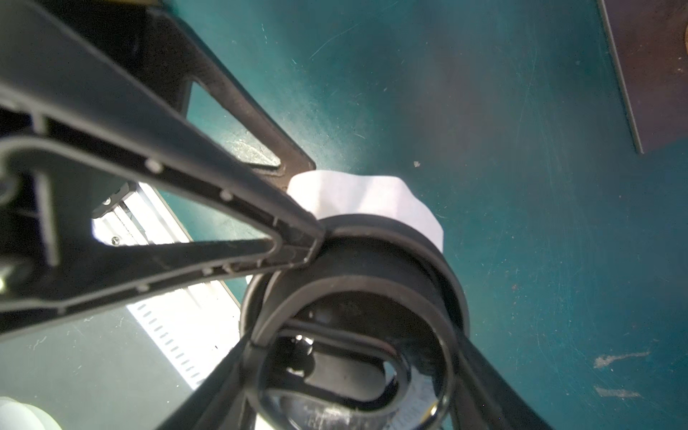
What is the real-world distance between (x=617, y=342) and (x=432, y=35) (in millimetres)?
362

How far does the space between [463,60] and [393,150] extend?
0.317ft

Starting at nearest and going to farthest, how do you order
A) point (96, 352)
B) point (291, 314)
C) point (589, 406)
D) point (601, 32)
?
point (291, 314) → point (601, 32) → point (589, 406) → point (96, 352)

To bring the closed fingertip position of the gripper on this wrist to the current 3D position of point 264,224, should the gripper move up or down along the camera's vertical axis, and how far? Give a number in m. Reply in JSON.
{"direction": "up", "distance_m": 0.047}

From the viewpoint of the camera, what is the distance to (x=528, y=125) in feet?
0.75

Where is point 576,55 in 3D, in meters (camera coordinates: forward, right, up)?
(0.214, 0.208, 0.128)

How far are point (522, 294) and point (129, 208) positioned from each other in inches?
17.85

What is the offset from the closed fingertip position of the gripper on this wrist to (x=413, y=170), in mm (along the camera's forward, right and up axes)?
(150, 71, 88)

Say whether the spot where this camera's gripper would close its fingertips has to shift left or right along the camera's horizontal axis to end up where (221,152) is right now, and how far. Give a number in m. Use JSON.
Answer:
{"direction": "left", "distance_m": 0.030}

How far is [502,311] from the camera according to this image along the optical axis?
0.878ft

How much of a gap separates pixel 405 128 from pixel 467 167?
0.238 feet

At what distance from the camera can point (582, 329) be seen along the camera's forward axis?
0.26 metres

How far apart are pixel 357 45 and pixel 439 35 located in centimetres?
7.5

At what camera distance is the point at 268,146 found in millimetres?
113

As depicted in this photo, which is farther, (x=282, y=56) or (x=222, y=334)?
(x=222, y=334)

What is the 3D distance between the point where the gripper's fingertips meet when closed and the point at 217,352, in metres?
0.29

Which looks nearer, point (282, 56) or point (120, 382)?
point (282, 56)

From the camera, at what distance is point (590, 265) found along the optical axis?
25.0 cm

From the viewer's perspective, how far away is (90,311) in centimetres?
6.5

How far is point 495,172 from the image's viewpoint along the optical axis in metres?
0.24

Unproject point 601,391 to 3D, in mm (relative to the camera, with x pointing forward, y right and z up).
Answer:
(278, 299, -195)

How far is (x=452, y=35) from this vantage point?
0.22 meters

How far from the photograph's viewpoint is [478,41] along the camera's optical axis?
0.22 metres

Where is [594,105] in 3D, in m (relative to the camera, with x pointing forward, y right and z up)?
(0.220, 0.231, 0.089)

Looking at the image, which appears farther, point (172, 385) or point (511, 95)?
point (172, 385)

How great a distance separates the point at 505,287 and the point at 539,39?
225mm

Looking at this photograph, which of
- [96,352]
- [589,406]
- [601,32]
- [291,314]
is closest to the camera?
[291,314]
